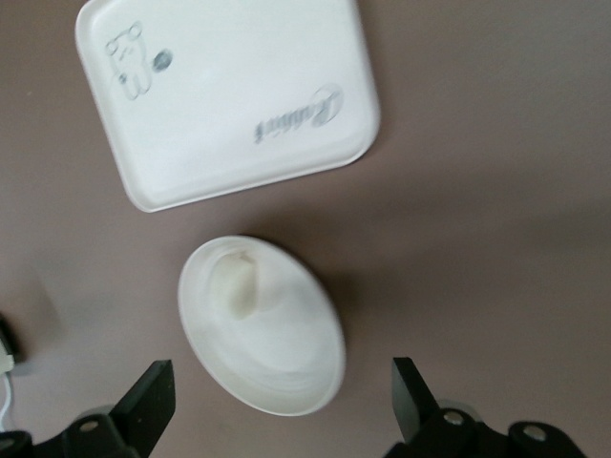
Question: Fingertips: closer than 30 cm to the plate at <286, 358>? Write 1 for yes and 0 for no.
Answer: 1

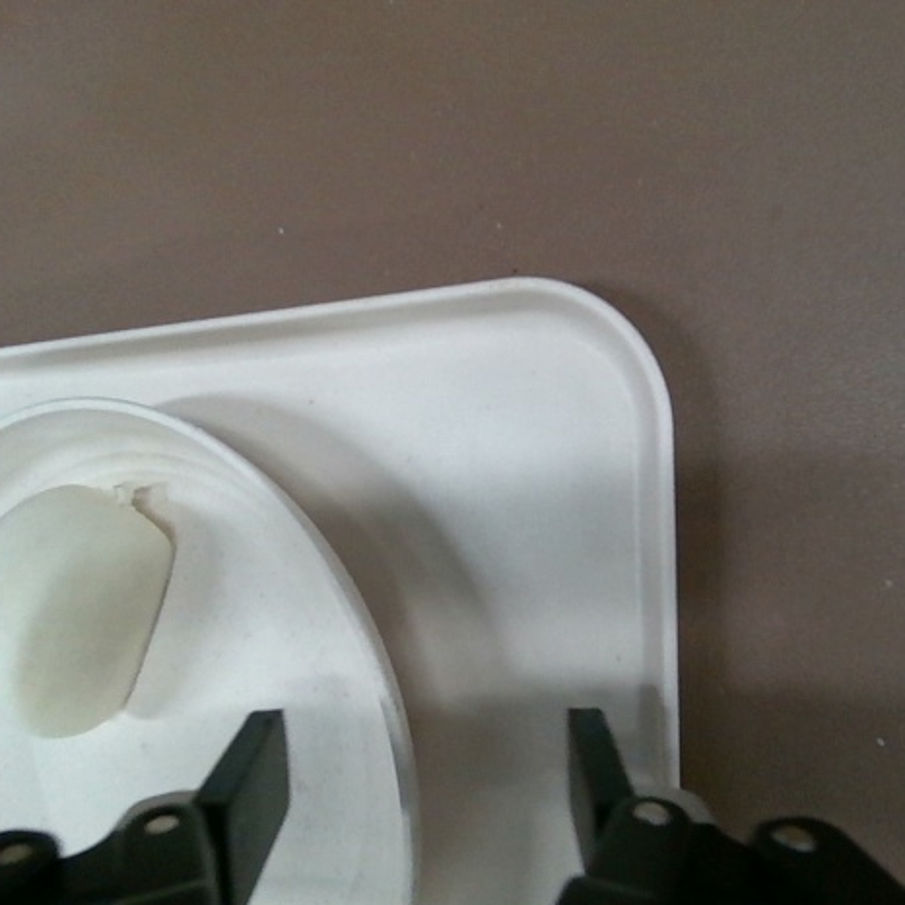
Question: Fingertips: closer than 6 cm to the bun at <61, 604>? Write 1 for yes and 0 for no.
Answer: 0

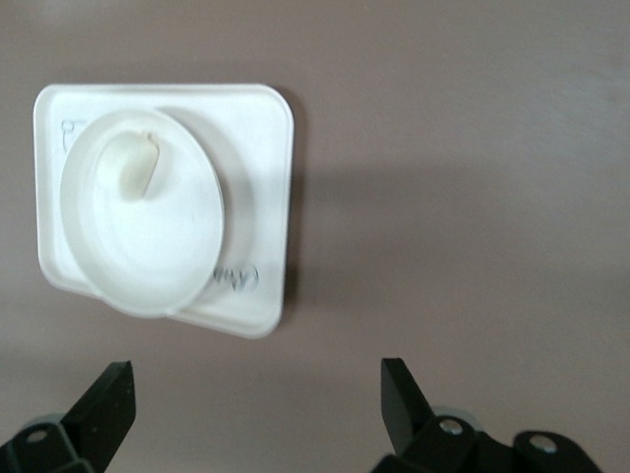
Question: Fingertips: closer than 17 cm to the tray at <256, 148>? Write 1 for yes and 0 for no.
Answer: 0

